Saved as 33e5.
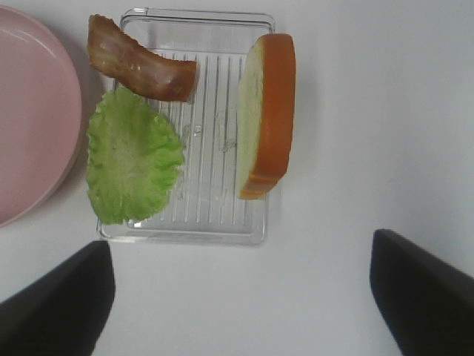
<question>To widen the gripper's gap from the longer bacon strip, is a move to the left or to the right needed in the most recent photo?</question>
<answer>right</answer>
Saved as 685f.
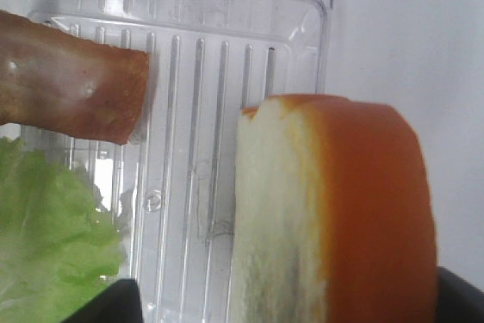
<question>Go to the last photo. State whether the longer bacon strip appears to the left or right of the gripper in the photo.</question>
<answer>left</answer>
